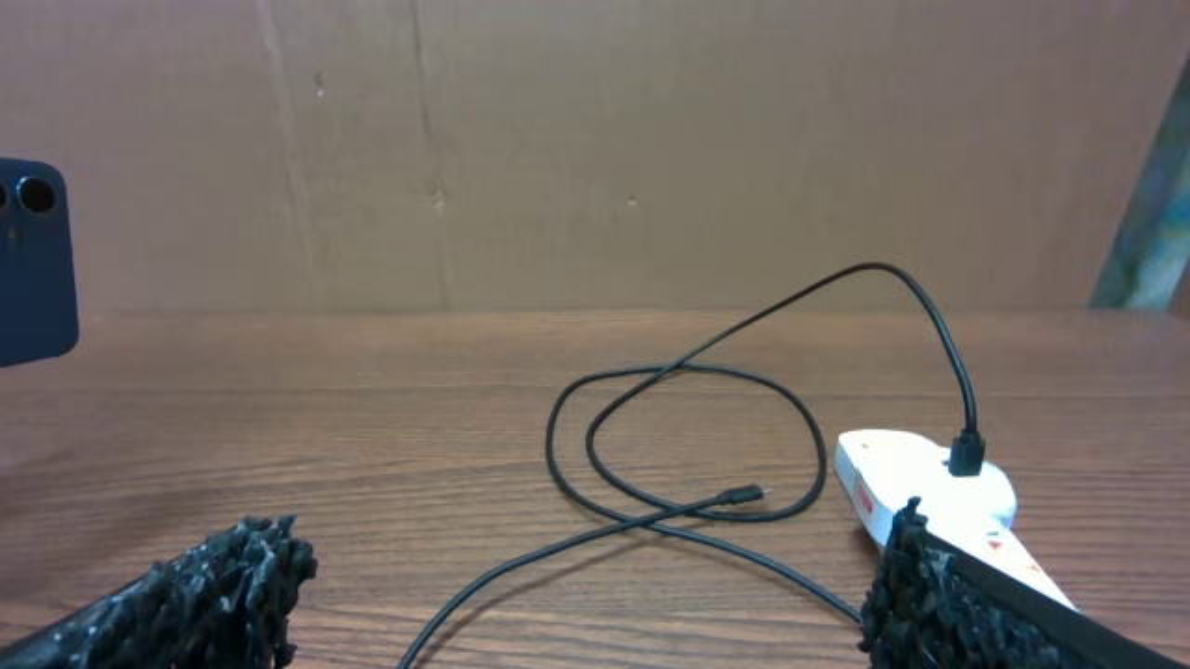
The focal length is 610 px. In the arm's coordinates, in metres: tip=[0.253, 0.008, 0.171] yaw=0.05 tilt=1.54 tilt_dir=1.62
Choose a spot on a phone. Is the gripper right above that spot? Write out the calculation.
Phone: pixel (39, 303)
Where the gripper would land: below the image
Error right in the image ≈ -0.209 m
Error up in the image ≈ 0.137 m
Image right, in the arm's axes = (cos(yaw), sin(yaw)) = (cos(0.05), sin(0.05)) = (0.999, 0.050)
Image up, in the arm's axes = (-sin(yaw), cos(yaw)) = (-0.050, 0.999)
Move = error right × image right + error up × image up = -0.209 × (0.999, 0.050) + 0.137 × (-0.050, 0.999) = (-0.216, 0.126) m
Target = tip + move = (0.253, 0.008) + (-0.216, 0.126) = (0.037, 0.134) m
Length of the move = √((-0.216)² + 0.126²) = 0.250 m
Lined up (within 0.02 m)? 0.250 ≥ 0.02, so no
